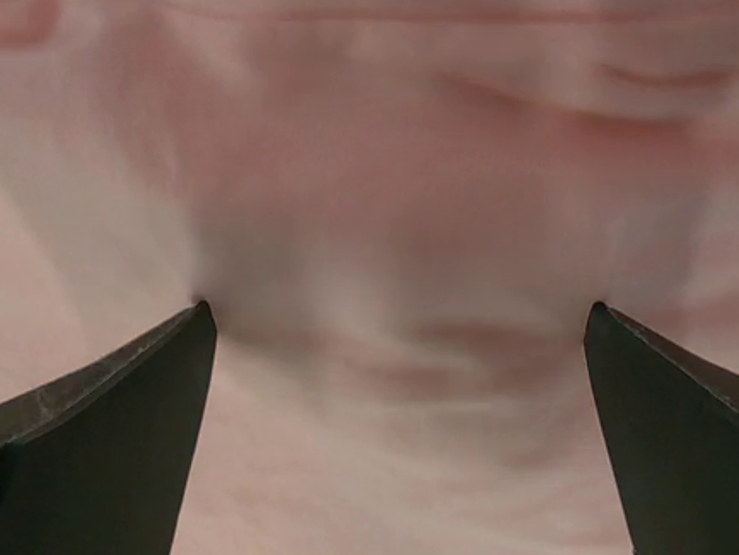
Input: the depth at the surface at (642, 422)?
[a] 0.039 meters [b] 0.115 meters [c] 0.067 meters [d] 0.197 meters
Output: [b] 0.115 meters
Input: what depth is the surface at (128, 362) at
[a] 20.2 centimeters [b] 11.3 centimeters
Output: [b] 11.3 centimeters
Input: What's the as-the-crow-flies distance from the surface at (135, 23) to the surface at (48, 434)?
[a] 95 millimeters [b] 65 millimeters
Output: [a] 95 millimeters
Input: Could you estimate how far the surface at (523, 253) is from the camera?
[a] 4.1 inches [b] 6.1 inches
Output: [b] 6.1 inches
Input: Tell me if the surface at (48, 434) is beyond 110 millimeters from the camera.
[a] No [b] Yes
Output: [a] No
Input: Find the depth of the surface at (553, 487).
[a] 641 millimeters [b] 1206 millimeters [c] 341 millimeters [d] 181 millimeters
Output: [d] 181 millimeters
